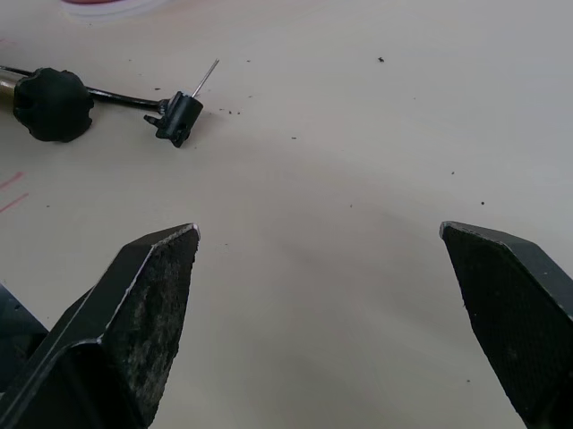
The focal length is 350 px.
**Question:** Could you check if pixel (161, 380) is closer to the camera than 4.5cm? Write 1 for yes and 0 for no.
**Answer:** 0

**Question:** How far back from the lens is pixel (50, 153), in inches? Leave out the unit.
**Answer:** 9.3

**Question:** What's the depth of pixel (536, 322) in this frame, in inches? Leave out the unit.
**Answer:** 2.5

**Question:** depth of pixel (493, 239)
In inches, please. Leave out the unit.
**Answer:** 3.1

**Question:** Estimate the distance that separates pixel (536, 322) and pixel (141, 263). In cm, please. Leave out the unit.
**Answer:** 7.5

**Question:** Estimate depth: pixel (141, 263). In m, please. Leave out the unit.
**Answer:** 0.068

